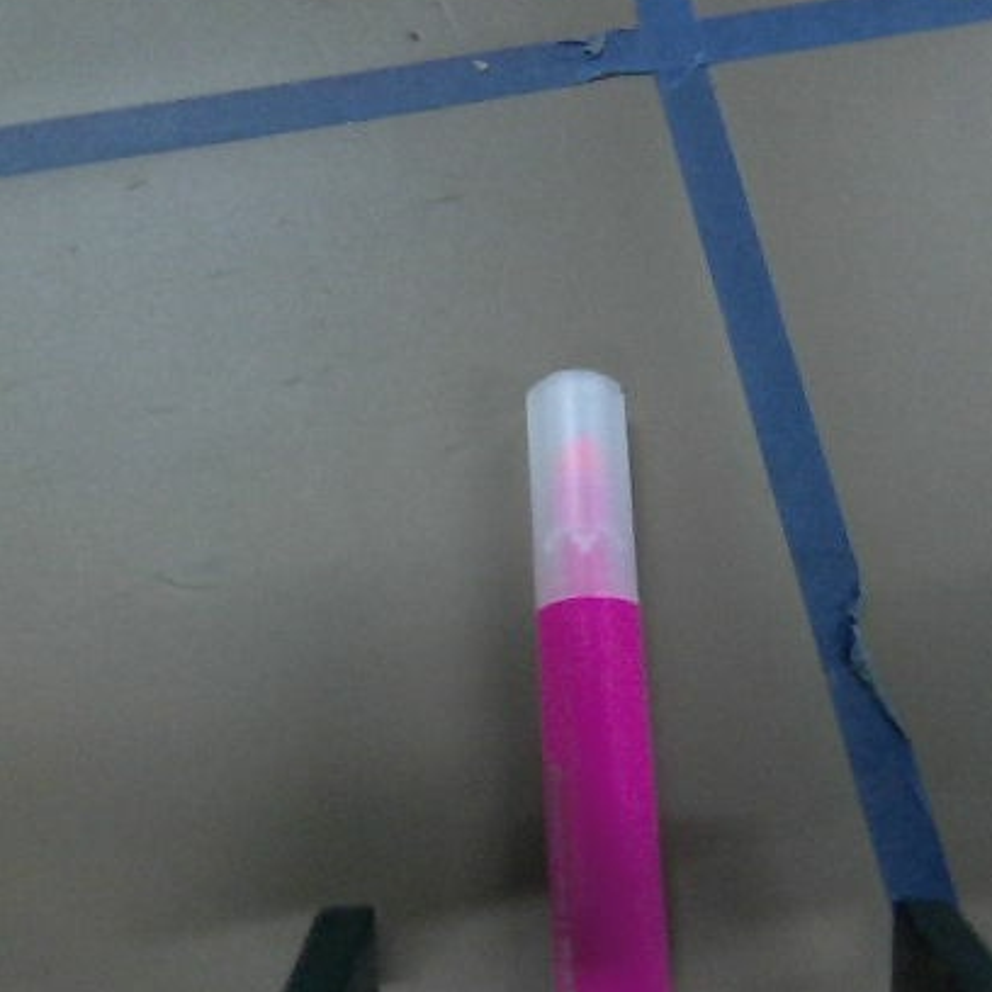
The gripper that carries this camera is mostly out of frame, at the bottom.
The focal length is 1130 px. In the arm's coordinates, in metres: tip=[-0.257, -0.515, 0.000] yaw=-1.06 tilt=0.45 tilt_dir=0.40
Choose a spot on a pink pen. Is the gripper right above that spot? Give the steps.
Pink pen: pixel (606, 788)
Where the gripper would land: (630, 954)
Error right in the picture ≈ -0.003 m
Error up in the picture ≈ 0.023 m
Picture right, in the arm's axes = (cos(yaw), sin(yaw)) = (cos(-1.06), sin(-1.06)) = (0.489, -0.872)
Picture up, in the arm's axes = (-sin(yaw), cos(yaw)) = (0.872, 0.489)
Move = error right × picture right + error up × picture up = -0.003 × (0.489, -0.872) + 0.023 × (0.872, 0.489) = (0.019, 0.014) m
New position = tip + move = (-0.257, -0.515) + (0.019, 0.014) = (-0.238, -0.501) m
Length of the move = √(0.019² + 0.014²) = 0.024 m
Lined up (within 0.02 m)? 0.024 ≥ 0.02, so no
